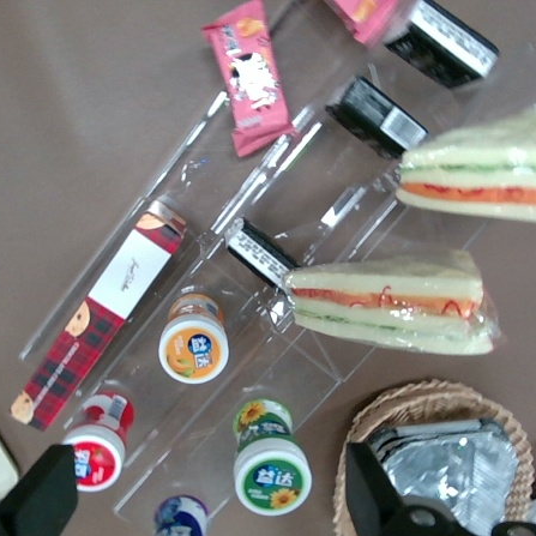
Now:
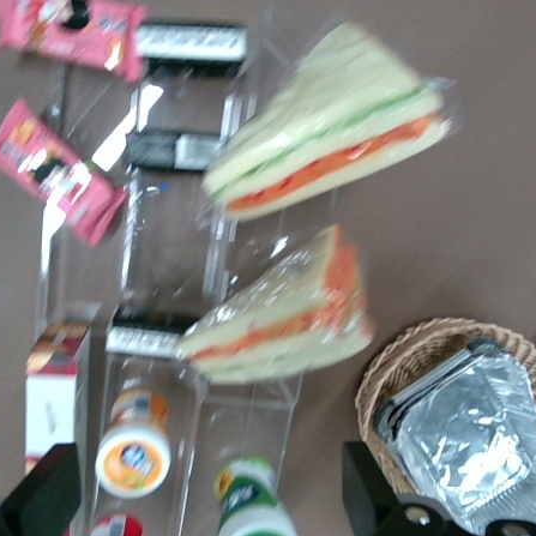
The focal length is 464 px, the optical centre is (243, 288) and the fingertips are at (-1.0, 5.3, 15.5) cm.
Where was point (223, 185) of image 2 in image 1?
[419, 166]
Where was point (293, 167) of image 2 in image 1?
[495, 182]
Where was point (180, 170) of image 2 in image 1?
[375, 135]
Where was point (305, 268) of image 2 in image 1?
[454, 267]
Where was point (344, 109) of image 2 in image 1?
out of view
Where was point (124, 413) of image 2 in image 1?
[200, 307]
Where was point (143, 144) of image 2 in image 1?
[367, 94]
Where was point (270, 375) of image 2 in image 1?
[360, 340]
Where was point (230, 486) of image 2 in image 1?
[262, 417]
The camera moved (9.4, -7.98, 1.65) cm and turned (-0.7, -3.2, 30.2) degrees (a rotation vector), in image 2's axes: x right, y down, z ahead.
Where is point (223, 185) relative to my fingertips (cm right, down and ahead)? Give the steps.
Match in image 1: (419, 166)
Lens distortion: small
With the camera's turn undone = (419, 166) rotated by (0.7, 3.2, -30.2) degrees = (359, 77)
Disparity in x = 359 − 223 = 136 px
Pixels from centre = 359 − 243 = 116 px
Depth = (focal length × move right − pixels from centre × move ahead) / disparity = (464 × 9.4 − 116 × 1.65) / 136 = (4361.6 − 191.4) / 136 = 4170.2 / 136 = 30.7 cm
Right of the camera = (x − centre x) × depth / focal length = (223 − 243) × 30.7 / 464 = -1.3 cm
Down from the camera = (y − centre y) × depth / focal length = (185 − 288) × 30.7 / 464 = -6.8 cm
From the fingertips = (right, down, depth) − fingertips = (-1.3, -6.8, 30.7) − (-1.0, 5.3, 15.5) = (-0.3, -12.1, 15.2) cm
Between the fingers? no
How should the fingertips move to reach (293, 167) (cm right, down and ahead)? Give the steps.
Match in image 1: (495, 182)
Lens distortion: small
With the camera's turn undone = (495, 182) rotated by (0.7, 3.2, -30.2) degrees = (436, 50)
Disparity in x = 436 − 293 = 143 px
Pixels from centre = 436 − 243 = 193 px
Depth = (focal length × move right − pixels from centre × move ahead) / disparity = (464 × 9.4 − 193 × 1.65) / 143 = (4361.6 − 318.45) / 143 = 4043.15 / 143 = 28.3 cm
Right of the camera = (x − centre x) × depth / focal length = (293 − 243) × 28.3 / 464 = 3.0 cm
Down from the camera = (y − centre y) × depth / focal length = (167 − 288) × 28.3 / 464 = -7.4 cm
From the fingertips = (right, down, depth) − fingertips = (3.0, -7.4, 28.3) − (-1.0, 5.3, 15.5) = (4.0, -12.7, 12.8) cm
Between the fingers? no
